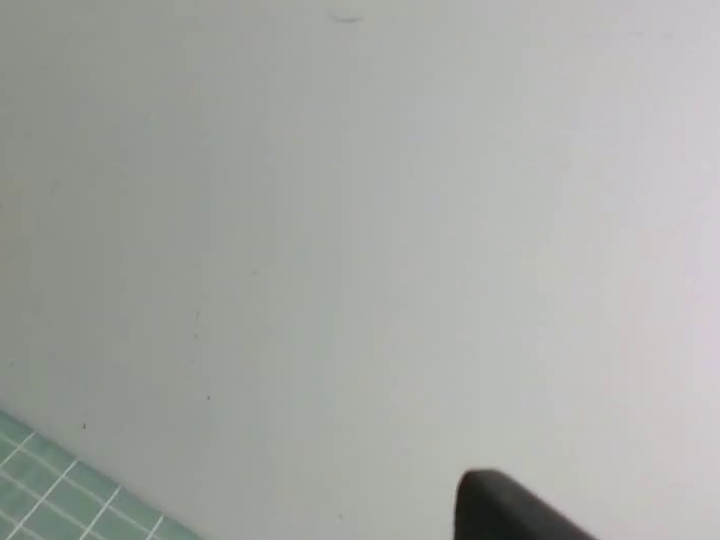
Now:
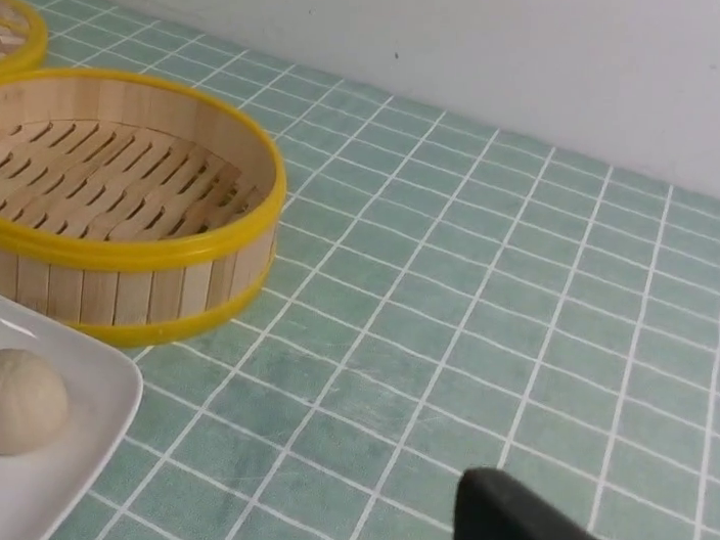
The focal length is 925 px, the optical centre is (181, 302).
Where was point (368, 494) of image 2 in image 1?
out of view
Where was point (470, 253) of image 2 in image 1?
out of view
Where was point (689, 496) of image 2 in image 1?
out of view
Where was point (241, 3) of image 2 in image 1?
out of view
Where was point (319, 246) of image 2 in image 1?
out of view
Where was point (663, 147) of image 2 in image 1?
out of view
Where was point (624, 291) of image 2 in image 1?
out of view
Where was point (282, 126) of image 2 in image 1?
out of view
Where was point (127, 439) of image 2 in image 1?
out of view
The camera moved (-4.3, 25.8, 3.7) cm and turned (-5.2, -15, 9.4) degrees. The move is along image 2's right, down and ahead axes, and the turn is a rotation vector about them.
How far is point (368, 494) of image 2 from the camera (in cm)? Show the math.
Same point in image 1: out of view, so can't triangulate
Estimated depth ≈ 45.8 cm
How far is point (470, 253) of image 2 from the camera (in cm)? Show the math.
Same point in image 1: out of view, so can't triangulate
Estimated depth ≈ 65.1 cm
